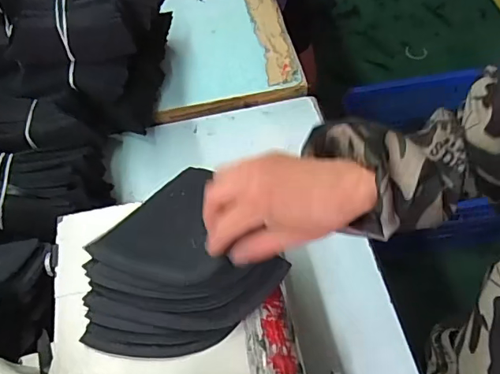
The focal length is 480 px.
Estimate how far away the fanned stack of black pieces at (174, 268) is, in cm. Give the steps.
Endpoints: (82, 341), (288, 264)
Real size: about 20.0 cm
Size in pixels = sqrt((288 - 82)^2 + (341 - 264)^2) = 220 px
Distance from the camera = focal length * real size / size in pixels = 480 * 20.0 / 220 = 43.6 cm
